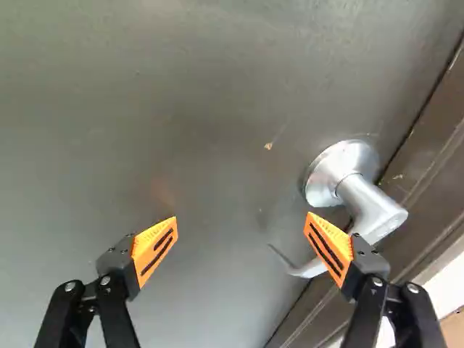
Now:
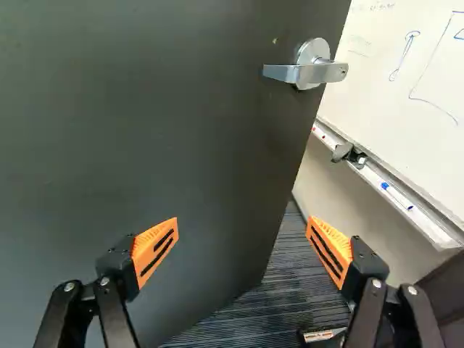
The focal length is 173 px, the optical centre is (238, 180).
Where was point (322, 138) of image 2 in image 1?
hidden
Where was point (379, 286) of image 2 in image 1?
on the gripper
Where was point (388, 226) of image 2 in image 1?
hidden
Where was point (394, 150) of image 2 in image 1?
hidden
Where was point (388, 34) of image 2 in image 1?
hidden
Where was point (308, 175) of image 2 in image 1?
hidden
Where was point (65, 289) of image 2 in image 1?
on the gripper
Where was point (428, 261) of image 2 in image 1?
hidden
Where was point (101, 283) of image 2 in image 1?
on the gripper
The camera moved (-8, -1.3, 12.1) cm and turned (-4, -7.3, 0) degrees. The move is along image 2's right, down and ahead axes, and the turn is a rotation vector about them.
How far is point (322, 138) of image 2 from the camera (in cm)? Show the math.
Match in image 1: hidden, so can't triangulate
Depth ≈ 91.7 cm
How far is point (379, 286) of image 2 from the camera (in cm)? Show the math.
Match in image 1: it moves with the camera, so can't triangulate
Depth ≈ 10.0 cm
